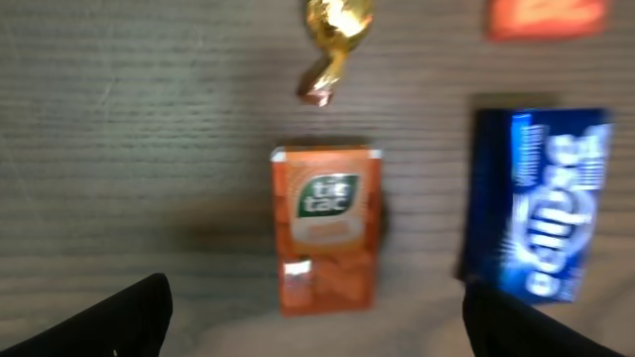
I need the gold foil-wrapped candy at the flat blue gum pack. Do I move it left or right in the picture?
=> right
Toward the small orange plastic mint box at (325, 228): must the flat blue gum pack shift left or right in the frame?
=> left
Up or down: which image direction moves the gripper away from the gold foil-wrapped candy?
=> down
Should the gripper go down or up in the frame to narrow its gap to the small orange plastic mint box at (325, 228)?
=> up
